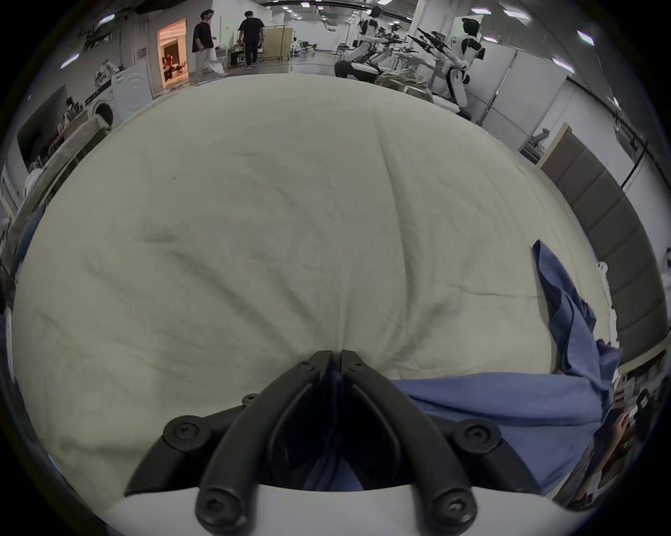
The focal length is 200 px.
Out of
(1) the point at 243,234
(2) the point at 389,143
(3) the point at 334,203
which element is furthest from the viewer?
(2) the point at 389,143

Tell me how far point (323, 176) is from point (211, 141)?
0.498ft

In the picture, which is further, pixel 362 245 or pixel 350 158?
pixel 350 158

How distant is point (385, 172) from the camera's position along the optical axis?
0.174 meters

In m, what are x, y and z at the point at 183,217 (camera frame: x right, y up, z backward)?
(-0.113, 0.038, -0.116)

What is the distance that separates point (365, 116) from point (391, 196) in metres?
0.210

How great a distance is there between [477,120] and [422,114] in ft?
10.953

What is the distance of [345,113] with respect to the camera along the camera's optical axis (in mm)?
249

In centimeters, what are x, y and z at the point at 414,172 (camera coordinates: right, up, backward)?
(8.4, 10.3, -18.5)

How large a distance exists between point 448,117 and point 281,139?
22.96 inches

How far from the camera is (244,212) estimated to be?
124 millimetres

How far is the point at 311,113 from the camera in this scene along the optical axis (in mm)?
230

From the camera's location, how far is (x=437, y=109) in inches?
18.34

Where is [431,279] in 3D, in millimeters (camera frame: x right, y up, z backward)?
(67, -7, -128)

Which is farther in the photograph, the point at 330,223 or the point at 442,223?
the point at 442,223

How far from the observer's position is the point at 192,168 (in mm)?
143

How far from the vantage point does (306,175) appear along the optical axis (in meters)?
0.153

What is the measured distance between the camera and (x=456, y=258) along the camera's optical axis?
13.7cm

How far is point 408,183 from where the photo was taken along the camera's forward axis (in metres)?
0.171

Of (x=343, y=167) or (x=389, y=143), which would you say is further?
(x=389, y=143)

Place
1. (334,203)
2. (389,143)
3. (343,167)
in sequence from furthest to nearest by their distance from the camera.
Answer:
1. (389,143)
2. (343,167)
3. (334,203)

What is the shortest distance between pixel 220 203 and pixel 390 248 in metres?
0.127

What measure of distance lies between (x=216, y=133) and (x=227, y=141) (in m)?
0.042
